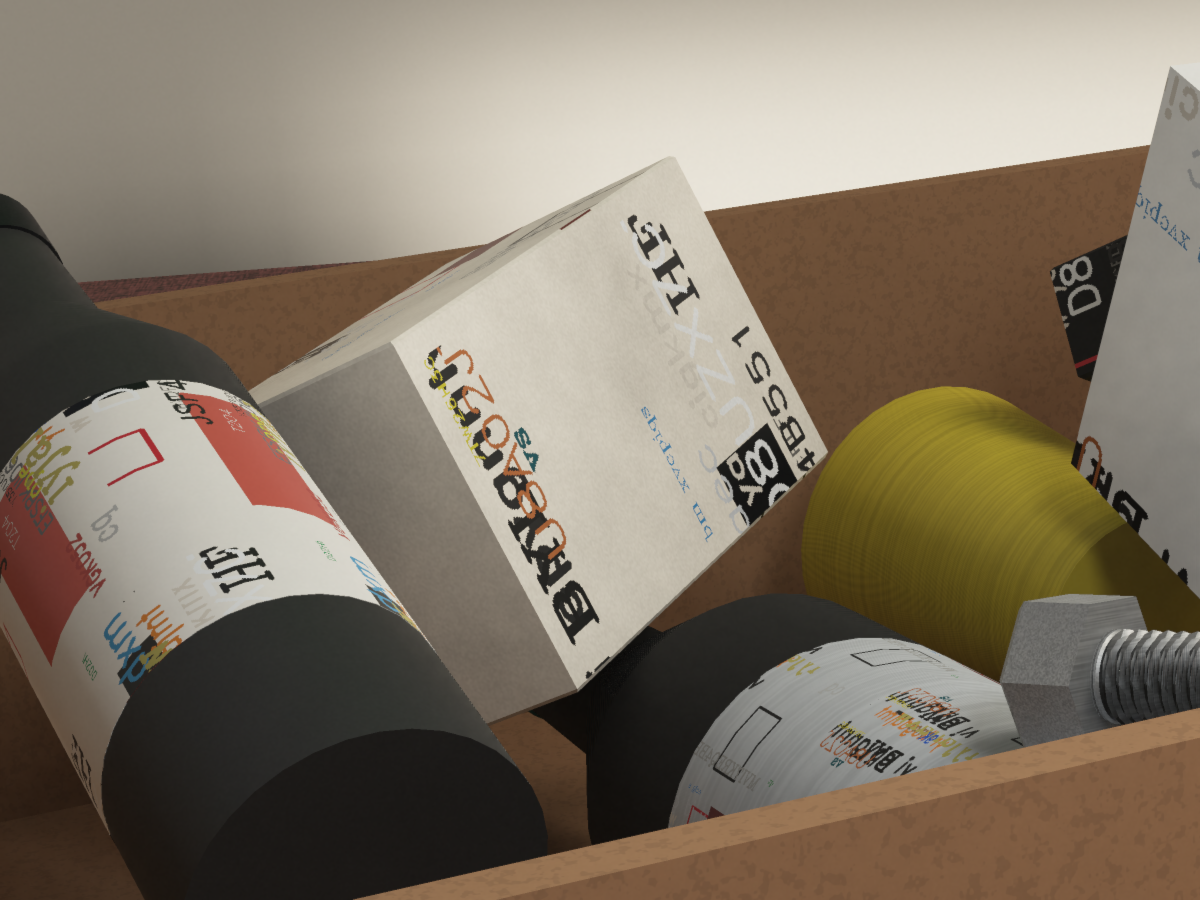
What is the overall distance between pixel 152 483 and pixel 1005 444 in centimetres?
27.6

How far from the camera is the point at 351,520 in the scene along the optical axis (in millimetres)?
630

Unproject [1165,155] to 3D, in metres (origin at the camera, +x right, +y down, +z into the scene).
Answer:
(0.113, -0.059, 0.664)

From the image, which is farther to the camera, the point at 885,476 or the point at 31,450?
the point at 885,476

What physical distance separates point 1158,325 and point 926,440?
0.384ft

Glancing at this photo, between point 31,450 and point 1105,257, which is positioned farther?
point 1105,257

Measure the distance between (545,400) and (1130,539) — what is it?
0.499ft

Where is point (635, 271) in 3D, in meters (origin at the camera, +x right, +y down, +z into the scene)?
(0.007, -0.037, 0.690)

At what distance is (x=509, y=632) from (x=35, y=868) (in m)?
0.174

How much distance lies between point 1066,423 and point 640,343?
0.737 feet

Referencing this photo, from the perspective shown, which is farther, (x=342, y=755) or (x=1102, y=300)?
(x=1102, y=300)

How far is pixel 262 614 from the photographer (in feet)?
1.701

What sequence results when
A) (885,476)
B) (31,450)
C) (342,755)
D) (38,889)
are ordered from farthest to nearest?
(885,476) → (38,889) → (31,450) → (342,755)

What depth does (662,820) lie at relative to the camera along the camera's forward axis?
1.997 feet

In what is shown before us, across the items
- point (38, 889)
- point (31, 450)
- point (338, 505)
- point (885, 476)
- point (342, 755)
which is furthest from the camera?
point (885, 476)

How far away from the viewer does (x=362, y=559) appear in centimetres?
55.1

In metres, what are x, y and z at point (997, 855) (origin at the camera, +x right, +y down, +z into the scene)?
(0.050, 0.051, 0.418)

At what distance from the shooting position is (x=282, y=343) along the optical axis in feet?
2.563

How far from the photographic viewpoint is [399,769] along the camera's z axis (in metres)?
0.497

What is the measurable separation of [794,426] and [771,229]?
11.8 cm

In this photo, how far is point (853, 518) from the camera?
78.6 centimetres

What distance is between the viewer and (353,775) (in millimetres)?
494

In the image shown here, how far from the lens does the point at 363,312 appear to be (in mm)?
788
